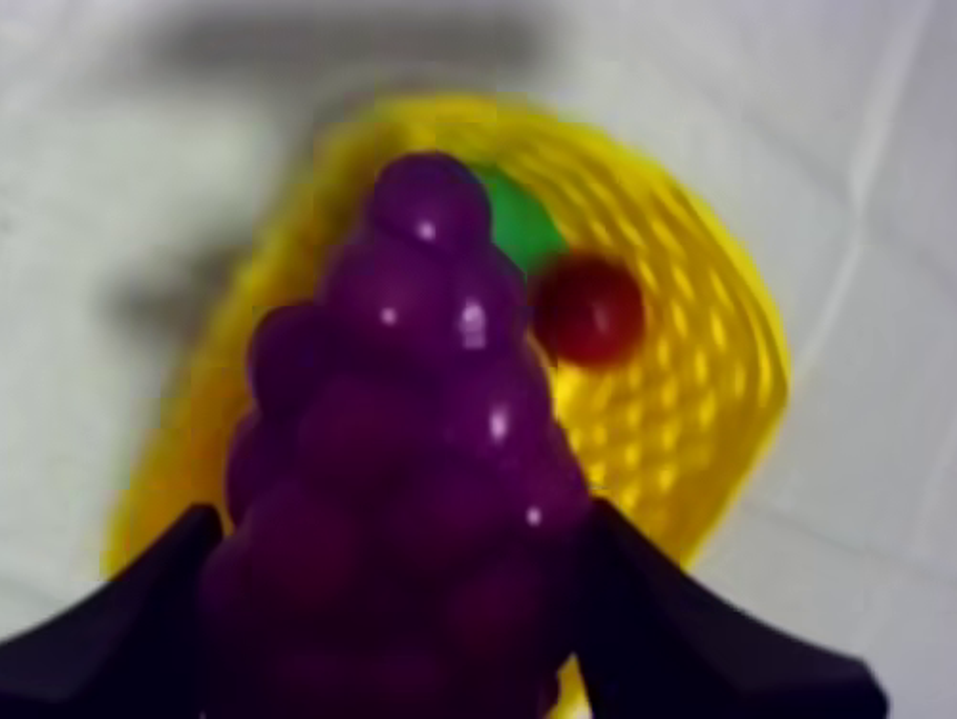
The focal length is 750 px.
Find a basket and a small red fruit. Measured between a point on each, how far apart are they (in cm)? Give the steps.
Basket: pixel (680, 421), depth ≈ 27.8 cm
Small red fruit: pixel (589, 310), depth ≈ 27.9 cm
Difference in the image plane ≈ 5.7 cm
Depth difference = 27.9 - 27.8 = 0.1 cm
Total distance = sqrt(difference in the image plane^2 + depth difference^2) = sqrt(5.7^2 + 0.1^2) = 5.7 cm
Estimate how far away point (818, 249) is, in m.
0.339
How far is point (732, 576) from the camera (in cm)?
37.5
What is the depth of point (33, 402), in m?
0.285
